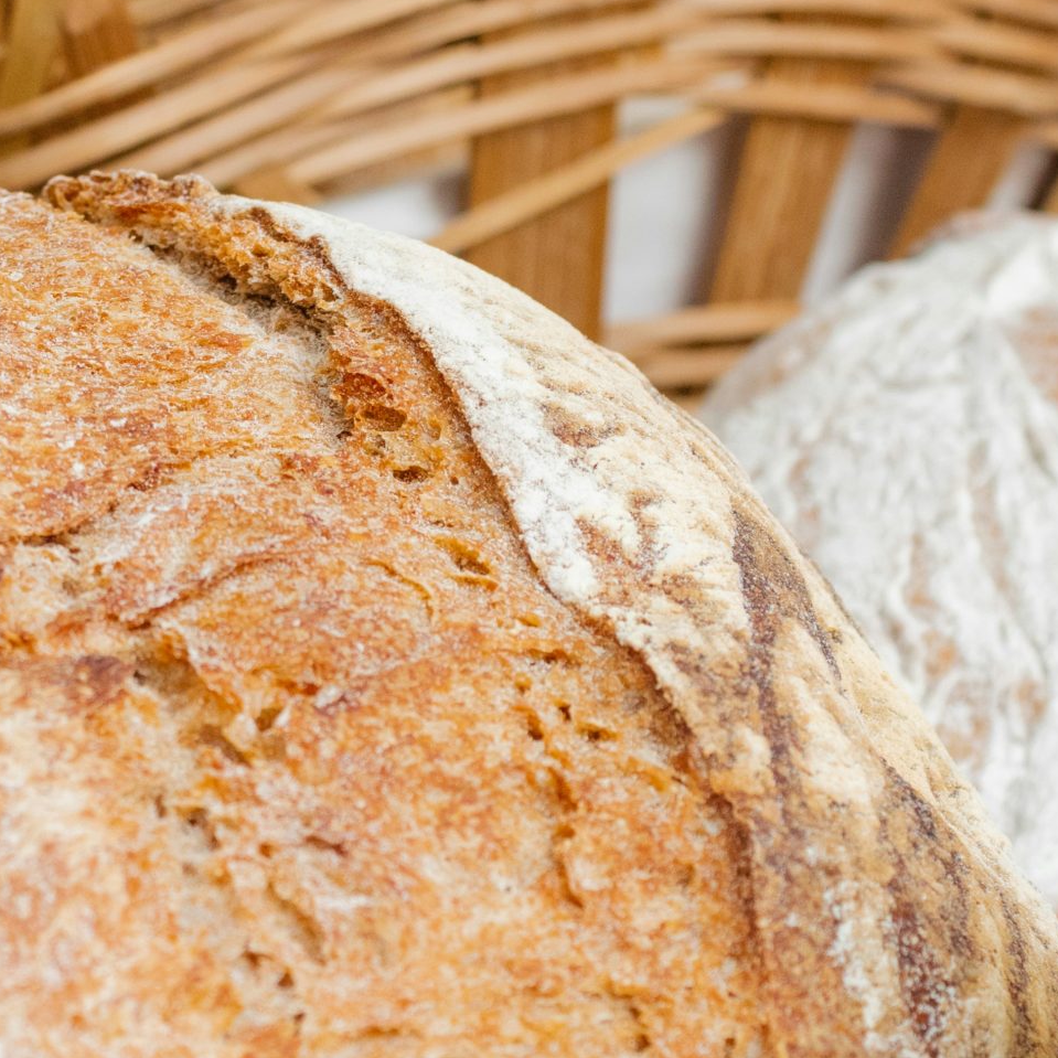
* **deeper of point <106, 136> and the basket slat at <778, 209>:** basket slat at <778, 209>
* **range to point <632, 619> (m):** 0.489
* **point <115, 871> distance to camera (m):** 0.462
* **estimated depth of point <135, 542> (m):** 0.485
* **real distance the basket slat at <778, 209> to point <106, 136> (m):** 0.197
